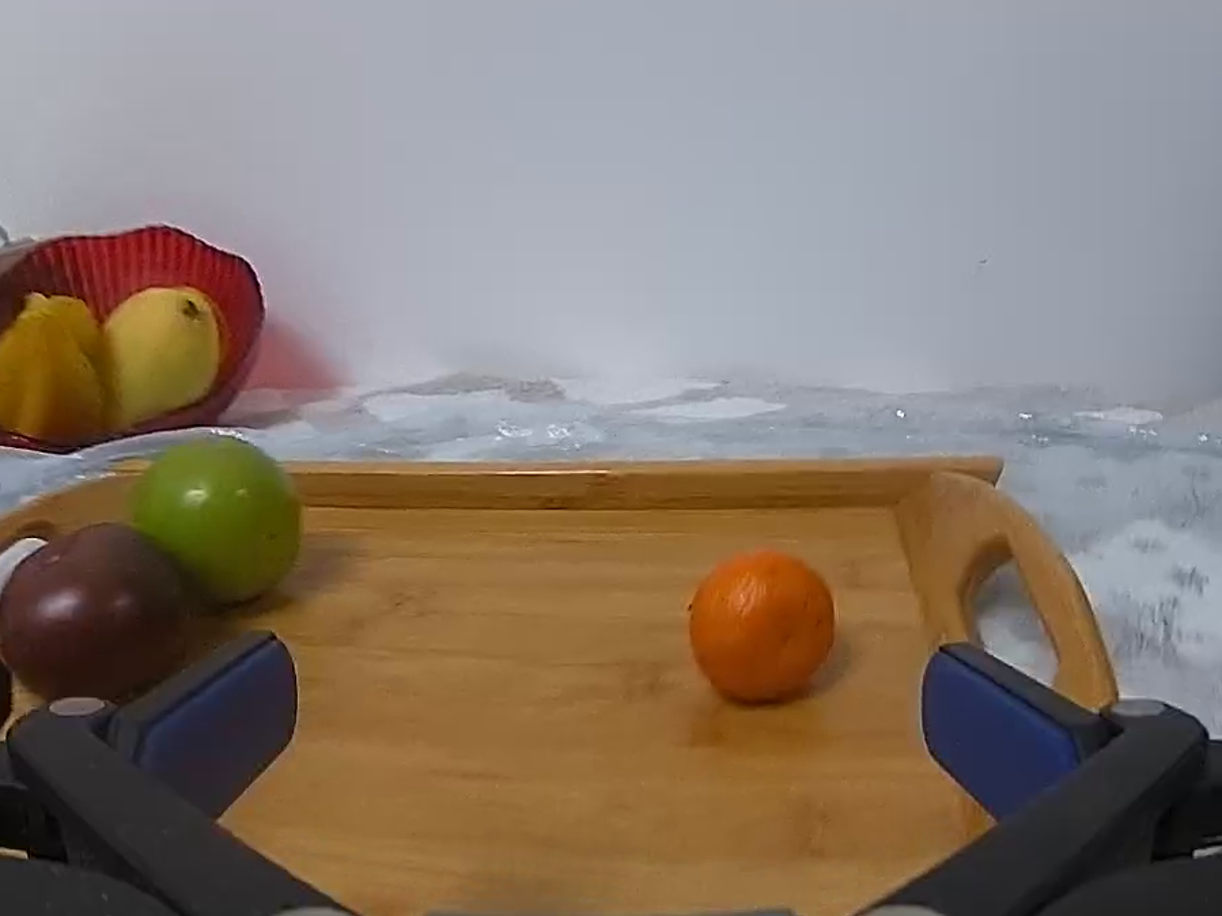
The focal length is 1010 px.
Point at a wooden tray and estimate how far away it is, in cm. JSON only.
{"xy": [514, 737], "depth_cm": 25.9}
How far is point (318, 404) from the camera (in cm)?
64.4
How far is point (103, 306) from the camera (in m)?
0.66
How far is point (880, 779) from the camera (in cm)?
23.0
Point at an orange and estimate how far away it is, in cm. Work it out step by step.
Position in the image: (763, 609)
Opposite edges: (761, 551), (761, 701)
Size in the image = 701 - 551 = 150 px
True size: about 4.0 cm
Distance from the camera = focal length * true size / size in the image = 1010 * 4.0 / 150 = 26.9 cm
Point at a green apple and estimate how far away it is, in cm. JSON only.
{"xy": [219, 504], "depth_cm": 31.3}
